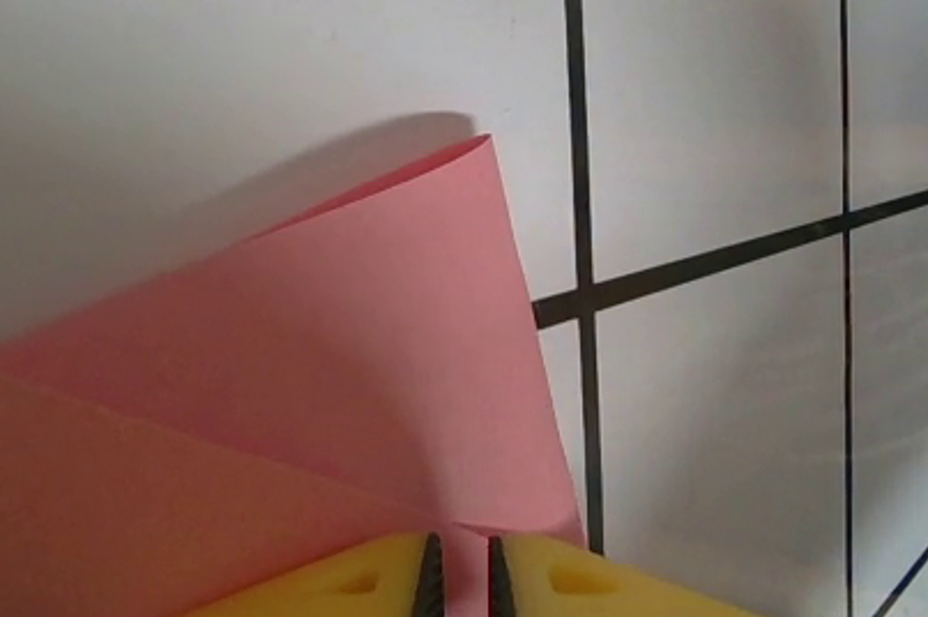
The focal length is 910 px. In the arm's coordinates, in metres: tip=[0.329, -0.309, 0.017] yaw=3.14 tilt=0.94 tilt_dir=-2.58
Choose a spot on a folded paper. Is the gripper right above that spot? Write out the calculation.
Folded paper: pixel (295, 351)
Going straight down, the gripper lands at: (425, 560)
Offset right in the picture ≈ -0.016 m
Offset up in the picture ≈ 0.024 m
Picture right, in the arm's axes = (cos(yaw), sin(yaw)) = (cos(3.14), sin(3.14)) = (-1.000, 0.002)
Picture up, in the arm's axes = (-sin(yaw), cos(yaw)) = (-0.002, -1.000)
Move = offset right · picture right + offset up · picture up = -0.016 · (-1.000, 0.002) + 0.024 · (-0.002, -1.000) = (0.016, -0.024) m
New position = tip + move = (0.329, -0.309) + (0.016, -0.024) = (0.345, -0.333) m
Distance to move = √(0.016² + (-0.024)²) = 0.029 m
Lined up (within 0.02 m)? 0.029 ≥ 0.02, so no
